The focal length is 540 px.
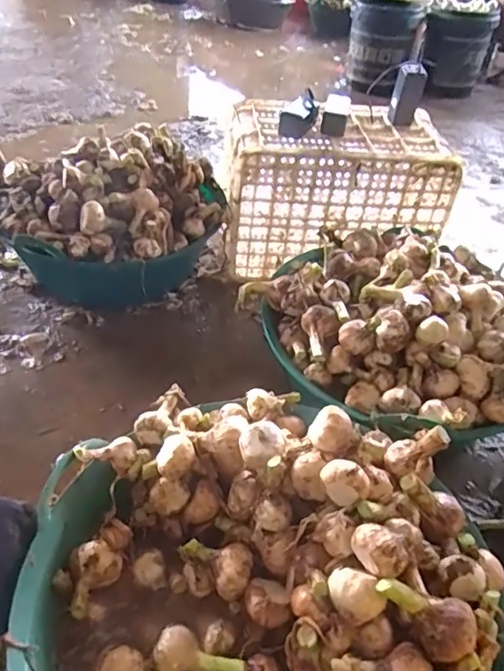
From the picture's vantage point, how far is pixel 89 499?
27.03 inches

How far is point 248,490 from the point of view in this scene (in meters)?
0.67

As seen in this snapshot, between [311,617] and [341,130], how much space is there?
1.00 m

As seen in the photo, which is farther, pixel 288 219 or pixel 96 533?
pixel 288 219

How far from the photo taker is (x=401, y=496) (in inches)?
25.01

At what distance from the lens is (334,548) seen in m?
0.58

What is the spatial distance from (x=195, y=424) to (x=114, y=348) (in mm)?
470

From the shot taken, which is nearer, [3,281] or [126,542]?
[126,542]

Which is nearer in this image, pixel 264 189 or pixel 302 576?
pixel 302 576

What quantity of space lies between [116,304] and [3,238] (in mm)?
269

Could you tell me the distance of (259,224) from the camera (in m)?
1.25

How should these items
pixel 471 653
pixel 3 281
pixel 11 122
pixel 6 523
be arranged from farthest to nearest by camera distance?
pixel 11 122, pixel 3 281, pixel 6 523, pixel 471 653

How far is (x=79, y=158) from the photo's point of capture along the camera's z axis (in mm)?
1171

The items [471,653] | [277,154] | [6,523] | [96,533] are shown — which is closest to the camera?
[471,653]

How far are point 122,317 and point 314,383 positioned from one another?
20.93 inches

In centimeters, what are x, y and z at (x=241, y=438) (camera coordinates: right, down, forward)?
(-1.2, 12.5, 65.7)

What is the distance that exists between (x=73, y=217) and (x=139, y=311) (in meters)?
0.25

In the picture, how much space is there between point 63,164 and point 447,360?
835 millimetres

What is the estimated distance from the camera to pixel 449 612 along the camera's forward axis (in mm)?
525

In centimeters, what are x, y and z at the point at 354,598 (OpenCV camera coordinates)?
(10.3, 26.3, 53.4)

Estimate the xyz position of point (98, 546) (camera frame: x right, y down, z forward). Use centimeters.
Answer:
(-18.2, 24.9, 63.1)

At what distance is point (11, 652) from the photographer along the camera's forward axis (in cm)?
52.3

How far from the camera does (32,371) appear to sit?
1.07 m
